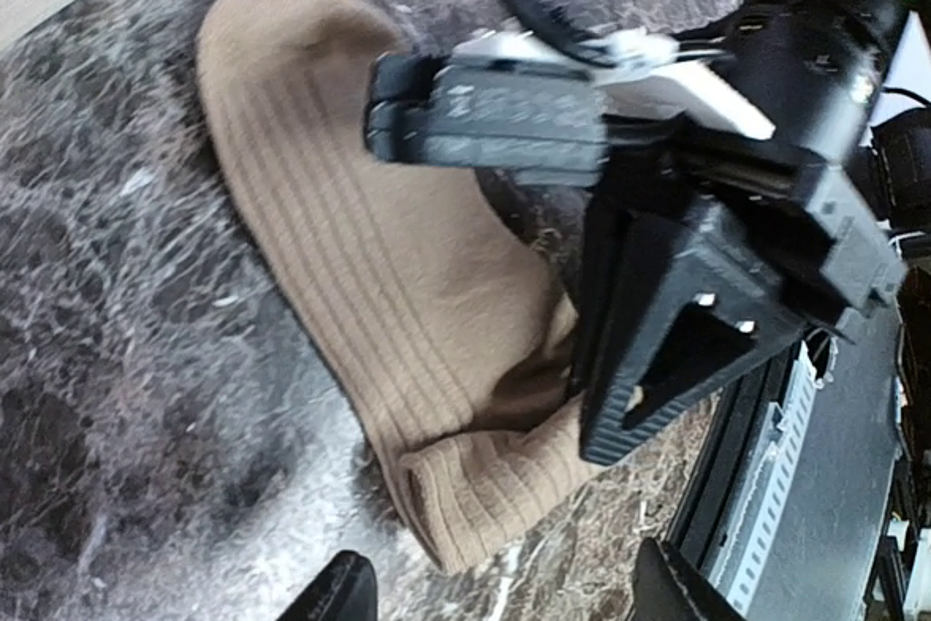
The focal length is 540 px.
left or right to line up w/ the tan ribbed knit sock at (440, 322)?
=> left
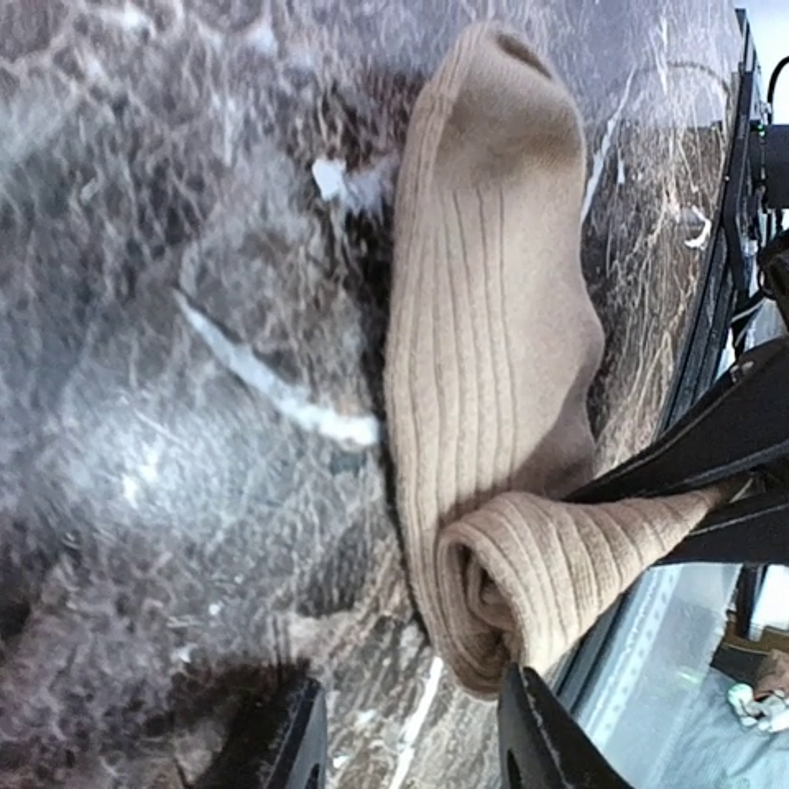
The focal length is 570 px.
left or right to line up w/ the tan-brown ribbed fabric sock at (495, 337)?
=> right
